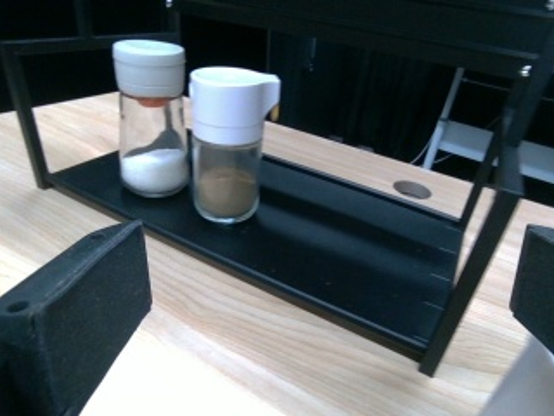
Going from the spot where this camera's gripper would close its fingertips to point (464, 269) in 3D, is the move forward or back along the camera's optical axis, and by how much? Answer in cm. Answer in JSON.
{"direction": "forward", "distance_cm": 8.7}

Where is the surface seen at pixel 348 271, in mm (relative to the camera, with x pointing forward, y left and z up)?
(306, -59, -52)

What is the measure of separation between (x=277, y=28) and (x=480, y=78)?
1606 mm

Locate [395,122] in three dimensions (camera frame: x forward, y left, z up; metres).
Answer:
(2.040, -0.655, 0.472)

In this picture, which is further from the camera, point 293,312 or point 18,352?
point 293,312

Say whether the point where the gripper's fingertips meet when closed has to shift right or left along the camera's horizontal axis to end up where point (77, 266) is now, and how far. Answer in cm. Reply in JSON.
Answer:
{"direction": "left", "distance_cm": 5.1}

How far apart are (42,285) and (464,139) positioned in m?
1.913

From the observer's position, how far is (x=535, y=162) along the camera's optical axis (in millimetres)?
1600

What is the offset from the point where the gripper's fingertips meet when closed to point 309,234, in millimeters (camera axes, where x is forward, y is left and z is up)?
(235, -16, -18)

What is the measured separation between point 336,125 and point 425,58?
1953 millimetres

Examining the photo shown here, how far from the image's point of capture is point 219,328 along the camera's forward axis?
0.259m

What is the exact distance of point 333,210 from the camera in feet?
1.268

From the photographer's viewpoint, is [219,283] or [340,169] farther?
[340,169]

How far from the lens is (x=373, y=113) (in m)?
2.090

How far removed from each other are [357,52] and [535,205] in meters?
1.727

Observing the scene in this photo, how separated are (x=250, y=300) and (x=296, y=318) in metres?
0.038

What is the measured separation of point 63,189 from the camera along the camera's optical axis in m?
0.391

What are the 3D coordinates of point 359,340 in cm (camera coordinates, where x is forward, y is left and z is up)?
(26.1, -5.8, -9.3)

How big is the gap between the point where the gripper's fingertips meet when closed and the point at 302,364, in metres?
0.158

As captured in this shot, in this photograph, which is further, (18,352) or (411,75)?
(411,75)

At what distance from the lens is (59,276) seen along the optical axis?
6.6 centimetres

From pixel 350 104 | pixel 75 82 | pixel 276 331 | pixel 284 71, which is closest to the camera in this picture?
pixel 276 331

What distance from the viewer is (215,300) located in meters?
0.281

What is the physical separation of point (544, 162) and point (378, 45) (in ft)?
5.392

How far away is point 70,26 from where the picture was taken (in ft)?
3.686

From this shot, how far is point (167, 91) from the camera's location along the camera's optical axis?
1.068 feet

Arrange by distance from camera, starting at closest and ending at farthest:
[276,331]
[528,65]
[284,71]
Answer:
[276,331] < [528,65] < [284,71]
